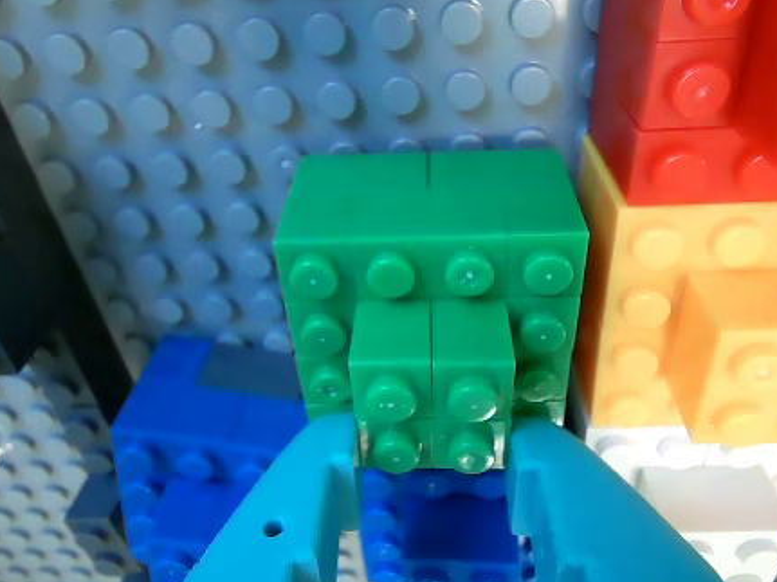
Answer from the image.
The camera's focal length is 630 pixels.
the green brick seen at (x=475, y=361) max extent (millimetres) = 12
depth of the green brick seen at (x=475, y=361) (millimetres) = 60
